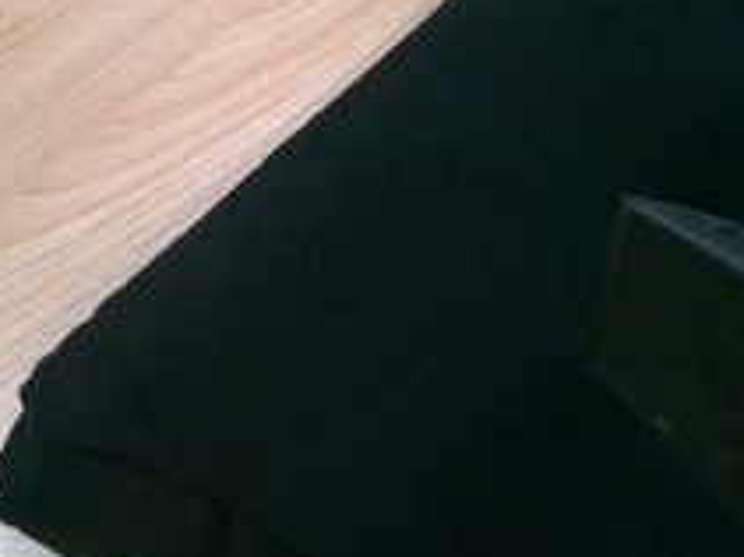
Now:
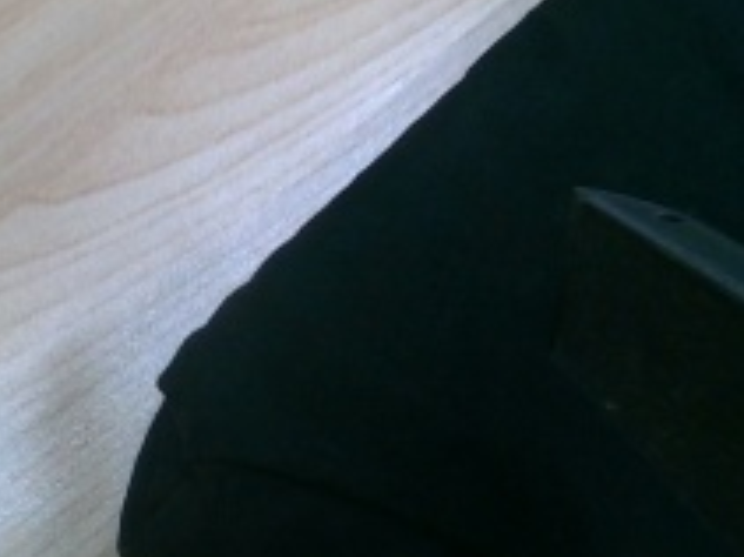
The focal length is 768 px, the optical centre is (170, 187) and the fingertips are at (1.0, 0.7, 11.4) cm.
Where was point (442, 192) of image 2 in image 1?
[237, 251]
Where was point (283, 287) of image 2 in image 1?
[121, 321]
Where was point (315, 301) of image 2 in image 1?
[139, 332]
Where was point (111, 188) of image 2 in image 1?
[0, 250]
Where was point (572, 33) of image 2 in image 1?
[338, 132]
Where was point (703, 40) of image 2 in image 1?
[434, 137]
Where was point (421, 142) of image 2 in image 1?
[225, 215]
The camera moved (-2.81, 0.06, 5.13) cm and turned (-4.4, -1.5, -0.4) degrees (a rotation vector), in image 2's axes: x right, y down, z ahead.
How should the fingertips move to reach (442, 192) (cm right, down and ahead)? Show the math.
Same point in image 1: (237, 251)
Lens distortion: small
Without the rotation = (237, 251) rotated by (4.4, 1.5, 0.4) degrees = (257, 192)
Shift in x = 257 − 442 = -185 px
Pixels from centre = 257 − 170 = 87 px
Depth = (focal length × move right − pixels from centre × move ahead) / shift = (768 × (-2.81) − 87 × 5.13) / (-185) = (-2158.08 − 446.31) / (-185) = -2604.39 / (-185) = 14.1 cm
Right of the camera = (x − centre x) × depth / focal length = (442 − 170) × 14.1 / 768 = 5.0 cm
Down from the camera = (y − centre y) × depth / focal length = (192 − 187) × 14.1 / 768 = 0.1 cm
From the fingertips = (right, down, depth) − fingertips = (5.0, 0.1, 14.1) − (1.0, 0.7, 11.4) = (4.0, -0.6, 2.7) cm
Between the fingers? no
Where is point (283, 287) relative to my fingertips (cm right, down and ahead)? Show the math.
Same point in image 1: (121, 321)
Lens distortion: small
Without the rotation = (121, 321) rotated by (4.4, 1.5, 0.4) degrees = (141, 261)
Shift in x = 141 − 283 = -142 px
Pixels from centre = 141 − 170 = -29 px
Depth = (focal length × move right − pixels from centre × move ahead) / shift = (768 × (-2.81) − (-29) × 5.13) / (-142) = (-2158.08 − (-148.77)) / (-142) = -2009.31 / (-142) = 14.2 cm
Right of the camera = (x − centre x) × depth / focal length = (283 − 170) × 14.2 / 768 = 2.1 cm
Down from the camera = (y − centre y) × depth / focal length = (287 − 187) × 14.2 / 768 = 1.8 cm
From the fingertips = (right, down, depth) − fingertips = (2.1, 1.8, 14.2) − (1.0, 0.7, 11.4) = (1.1, 1.1, 2.8) cm
Between the fingers? no
